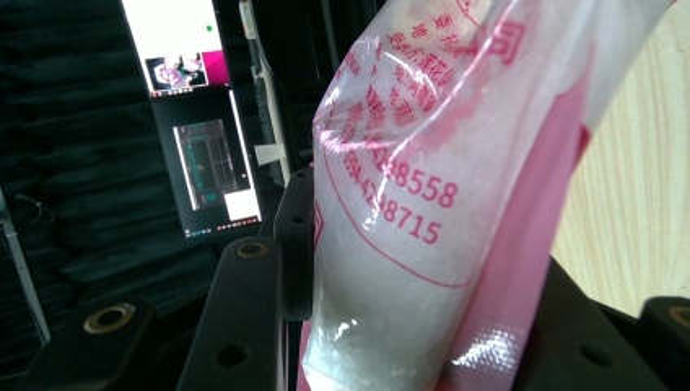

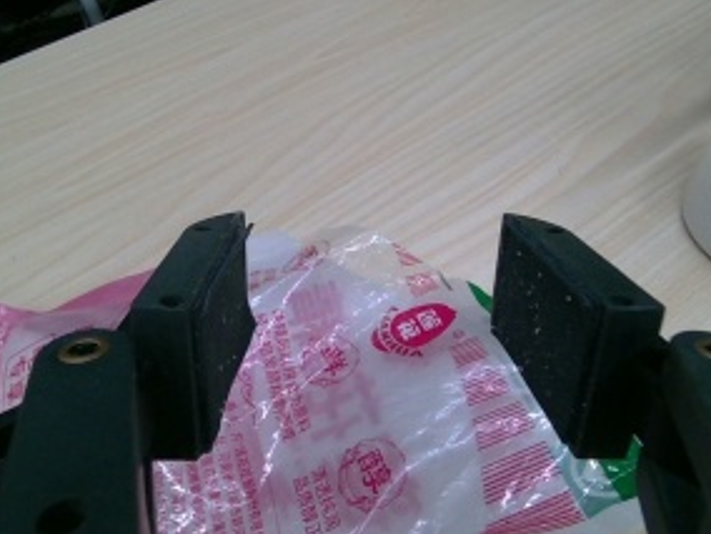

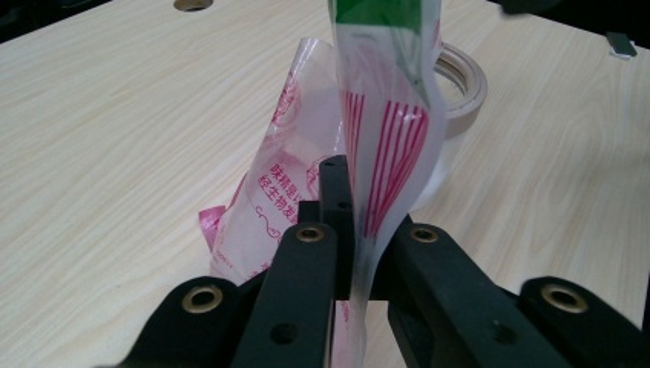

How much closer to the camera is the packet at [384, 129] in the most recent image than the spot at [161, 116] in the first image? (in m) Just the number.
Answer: 1.72
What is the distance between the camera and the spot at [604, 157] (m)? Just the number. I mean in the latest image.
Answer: 0.28
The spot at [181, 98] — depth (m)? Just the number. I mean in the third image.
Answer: 0.31
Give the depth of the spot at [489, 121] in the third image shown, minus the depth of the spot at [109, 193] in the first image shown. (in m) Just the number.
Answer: -1.74
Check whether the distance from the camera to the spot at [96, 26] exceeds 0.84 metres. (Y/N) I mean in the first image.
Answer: Y
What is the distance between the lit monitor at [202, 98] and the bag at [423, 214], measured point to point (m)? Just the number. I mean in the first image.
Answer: 1.97
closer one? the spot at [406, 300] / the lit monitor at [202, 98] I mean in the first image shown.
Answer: spot at [406, 300]
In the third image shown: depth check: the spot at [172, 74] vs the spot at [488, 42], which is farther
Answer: spot at [488, 42]
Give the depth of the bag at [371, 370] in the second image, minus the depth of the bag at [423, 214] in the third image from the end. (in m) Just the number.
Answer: 0.11
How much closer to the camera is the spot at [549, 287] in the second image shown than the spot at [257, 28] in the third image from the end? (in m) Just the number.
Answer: 1.00
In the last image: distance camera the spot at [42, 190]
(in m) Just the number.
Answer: 0.24
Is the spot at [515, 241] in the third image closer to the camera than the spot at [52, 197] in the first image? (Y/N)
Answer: Y
